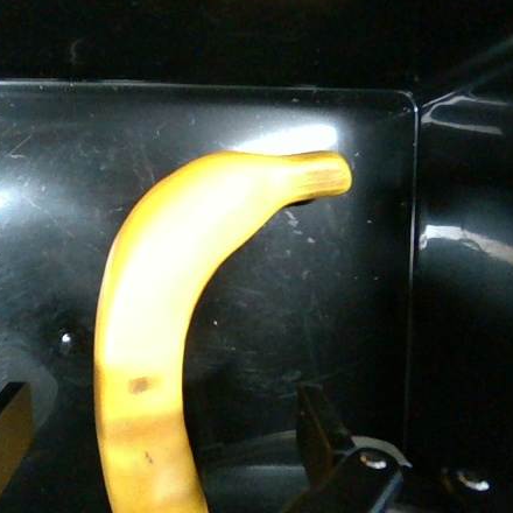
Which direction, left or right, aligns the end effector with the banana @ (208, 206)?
Right, as far as I can tell.
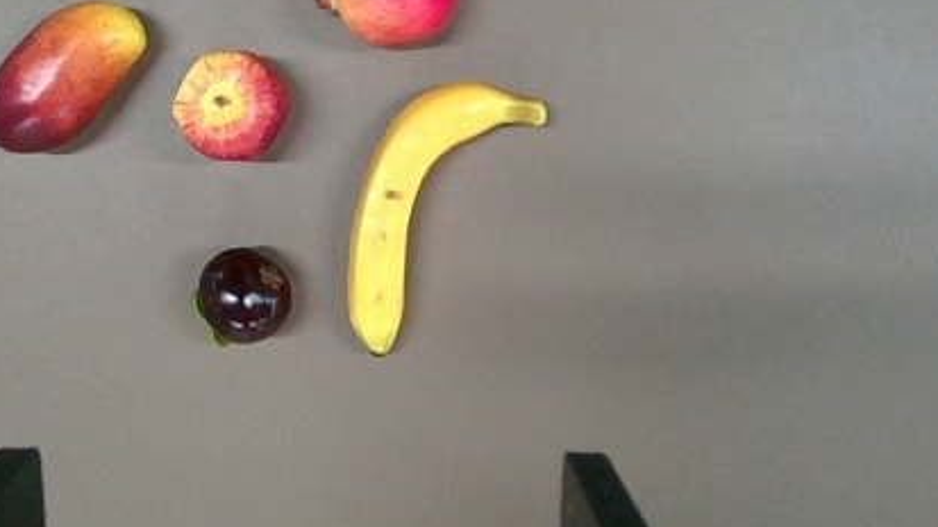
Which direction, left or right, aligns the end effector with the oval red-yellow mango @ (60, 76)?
Left, as far as I can tell.
